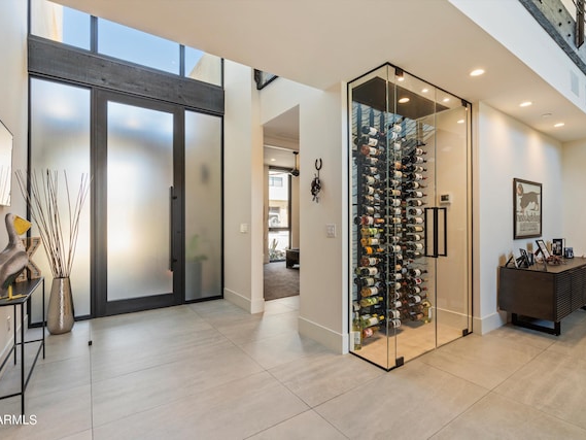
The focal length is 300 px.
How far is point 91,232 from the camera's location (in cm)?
377

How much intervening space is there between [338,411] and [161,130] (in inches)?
160

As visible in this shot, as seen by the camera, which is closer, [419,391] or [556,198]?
[419,391]

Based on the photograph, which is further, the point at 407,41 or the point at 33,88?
the point at 33,88

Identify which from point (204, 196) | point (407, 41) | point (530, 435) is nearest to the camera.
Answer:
point (530, 435)

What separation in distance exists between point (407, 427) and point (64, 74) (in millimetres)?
4970

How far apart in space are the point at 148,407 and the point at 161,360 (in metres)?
0.71

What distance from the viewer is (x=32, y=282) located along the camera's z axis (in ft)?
7.74

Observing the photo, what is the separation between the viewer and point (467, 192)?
335 cm

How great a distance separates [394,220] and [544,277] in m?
1.90

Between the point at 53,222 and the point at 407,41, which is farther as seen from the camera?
the point at 53,222

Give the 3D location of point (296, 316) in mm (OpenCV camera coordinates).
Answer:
(43, 1269, 3877)

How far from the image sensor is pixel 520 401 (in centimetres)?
205

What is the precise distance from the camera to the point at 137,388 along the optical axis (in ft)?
7.22

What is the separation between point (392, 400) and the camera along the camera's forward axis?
6.76 feet

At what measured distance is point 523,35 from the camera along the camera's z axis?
240 cm

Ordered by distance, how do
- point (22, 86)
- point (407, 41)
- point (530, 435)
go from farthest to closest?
1. point (22, 86)
2. point (407, 41)
3. point (530, 435)

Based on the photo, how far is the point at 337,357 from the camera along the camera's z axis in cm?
272

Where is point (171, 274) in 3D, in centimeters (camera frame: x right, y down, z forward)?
(-177, 80, 431)

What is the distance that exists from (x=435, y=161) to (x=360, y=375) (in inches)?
90.4

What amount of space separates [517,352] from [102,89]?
5574 mm

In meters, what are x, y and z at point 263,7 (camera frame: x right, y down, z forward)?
(-0.18, -1.29, 1.81)

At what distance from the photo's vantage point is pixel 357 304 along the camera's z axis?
2.83 metres
